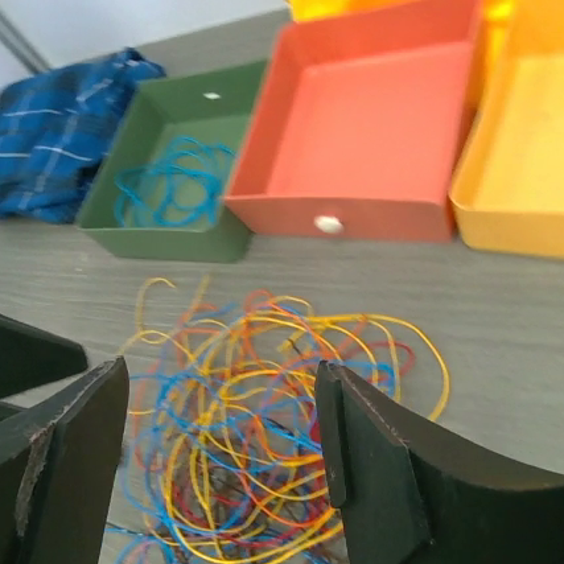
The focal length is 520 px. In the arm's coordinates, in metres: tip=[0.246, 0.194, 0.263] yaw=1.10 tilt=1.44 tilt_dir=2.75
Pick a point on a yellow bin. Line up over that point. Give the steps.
Yellow bin: at (554, 181)
Spot straight below the gripper: (409, 519)
Error right in the picture ~ 0.146 m
Error up in the picture ~ 0.225 m
Picture right, in the arm's axes = (cos(yaw), sin(yaw)) = (cos(1.10), sin(1.10)) = (0.454, 0.891)
Picture up, in the arm's axes = (-sin(yaw), cos(yaw)) = (-0.891, 0.454)
Move = error right * picture right + error up * picture up = 0.146 * (0.454, 0.891) + 0.225 * (-0.891, 0.454) = (-0.134, 0.232) m
Target = tip + move = (0.246, 0.194) + (-0.134, 0.232) = (0.112, 0.426) m
Distance to move = sqrt((-0.134)**2 + 0.232**2) = 0.268 m
Already lined up (within 0.02 m)? 0.268 >= 0.02, so no
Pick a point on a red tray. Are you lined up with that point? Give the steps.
Red tray: at (363, 115)
Spot straight below the gripper: (409, 519)
Error right in the picture ~ 0.023 m (as if seen from straight overhead; perspective puts the point's pixel left of the landing spot)
Error up in the picture ~ 0.352 m
Picture right, in the arm's axes = (cos(yaw), sin(yaw)) = (cos(1.10), sin(1.10)) = (0.454, 0.891)
Picture up, in the arm's axes = (-sin(yaw), cos(yaw)) = (-0.891, 0.454)
Move = error right * picture right + error up * picture up = 0.023 * (0.454, 0.891) + 0.352 * (-0.891, 0.454) = (-0.303, 0.180) m
Target = tip + move = (0.246, 0.194) + (-0.303, 0.180) = (-0.057, 0.374) m
Distance to move = sqrt((-0.303)**2 + 0.180**2) = 0.352 m
Lined up (within 0.02 m)? 0.352 >= 0.02, so no
